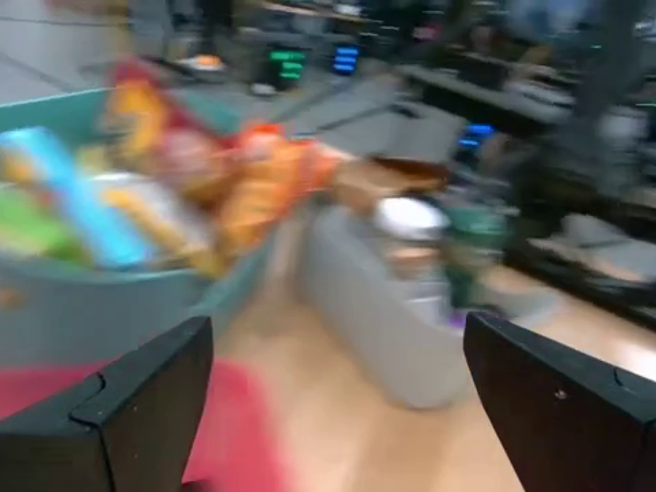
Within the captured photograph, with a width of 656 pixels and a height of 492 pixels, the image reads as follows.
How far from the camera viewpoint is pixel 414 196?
377 mm

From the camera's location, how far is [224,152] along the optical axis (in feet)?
1.076

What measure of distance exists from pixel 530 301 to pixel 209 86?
13.592 feet

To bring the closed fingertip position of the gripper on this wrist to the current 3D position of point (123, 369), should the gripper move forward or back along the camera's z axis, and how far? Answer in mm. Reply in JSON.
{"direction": "back", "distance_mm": 37}

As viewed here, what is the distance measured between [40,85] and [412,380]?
3479 millimetres

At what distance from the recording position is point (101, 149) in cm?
33.1

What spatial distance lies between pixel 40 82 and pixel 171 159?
3.359 metres

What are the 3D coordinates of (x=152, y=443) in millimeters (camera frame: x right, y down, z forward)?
(-29, 33, 71)

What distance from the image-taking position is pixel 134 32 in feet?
11.842

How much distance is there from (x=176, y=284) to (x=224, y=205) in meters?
0.175

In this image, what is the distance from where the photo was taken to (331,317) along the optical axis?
364mm

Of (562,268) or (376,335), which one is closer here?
(376,335)

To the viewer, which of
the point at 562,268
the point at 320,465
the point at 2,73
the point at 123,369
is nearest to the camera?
the point at 123,369

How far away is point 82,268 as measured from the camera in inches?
7.78

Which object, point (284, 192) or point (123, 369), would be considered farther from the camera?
point (284, 192)

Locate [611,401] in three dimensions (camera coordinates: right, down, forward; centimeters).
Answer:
(4.0, 2.2, 6.6)

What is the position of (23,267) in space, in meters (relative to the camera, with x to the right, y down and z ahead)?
(-0.117, 0.008, 0.161)

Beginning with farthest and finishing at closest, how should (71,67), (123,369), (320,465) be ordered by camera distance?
(71,67) > (320,465) > (123,369)

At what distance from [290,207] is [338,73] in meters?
5.388

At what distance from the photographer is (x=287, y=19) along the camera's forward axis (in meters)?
4.622

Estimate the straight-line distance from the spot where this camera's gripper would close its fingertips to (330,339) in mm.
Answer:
254

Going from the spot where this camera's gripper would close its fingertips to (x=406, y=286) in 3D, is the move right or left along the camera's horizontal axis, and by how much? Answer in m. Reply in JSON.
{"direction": "right", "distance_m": 0.052}

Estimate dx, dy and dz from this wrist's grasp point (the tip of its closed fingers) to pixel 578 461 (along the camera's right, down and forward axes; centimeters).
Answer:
(3.8, 1.4, -3.7)

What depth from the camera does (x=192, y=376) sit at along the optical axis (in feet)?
0.290

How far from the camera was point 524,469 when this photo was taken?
87mm

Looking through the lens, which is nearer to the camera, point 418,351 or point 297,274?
point 418,351

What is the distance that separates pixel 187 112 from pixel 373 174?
6.10 inches
